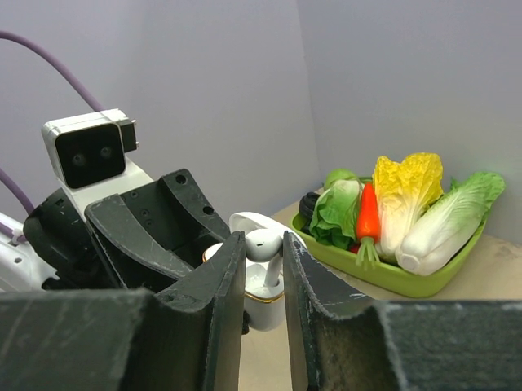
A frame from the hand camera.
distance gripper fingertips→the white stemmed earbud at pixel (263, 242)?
Around 0.3 in, I'd say.
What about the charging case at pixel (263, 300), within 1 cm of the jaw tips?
Nope.
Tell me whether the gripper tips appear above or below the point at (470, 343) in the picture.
The gripper tips appear above the point at (470, 343) in the picture.
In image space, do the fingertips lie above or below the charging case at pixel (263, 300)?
The fingertips appear above the charging case at pixel (263, 300) in the 2D image.
